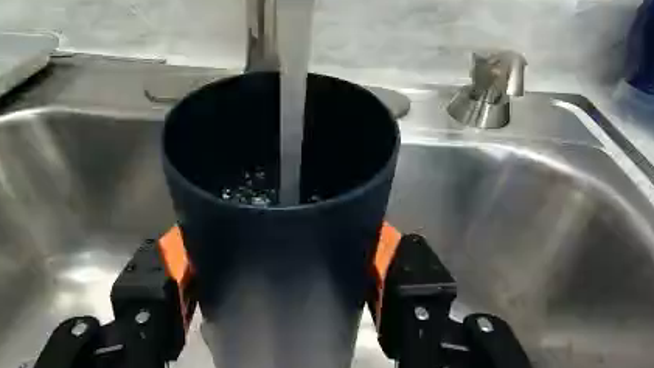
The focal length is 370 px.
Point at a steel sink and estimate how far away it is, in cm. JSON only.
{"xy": [45, 295], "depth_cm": 39.7}
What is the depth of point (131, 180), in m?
0.387
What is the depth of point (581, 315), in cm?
27.3
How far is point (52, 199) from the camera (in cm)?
39.4
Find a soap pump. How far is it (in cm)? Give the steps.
Location: (488, 89)
Endpoints: (472, 126), (509, 49)
Span in the image = √((509 − 472)² + (126 − 49)²) = 85 px
True span ≈ 6.9 cm
Distance from the camera = focal length × true span ÷ span in the image = 370 × 6.9 ÷ 85 = 30.0 cm
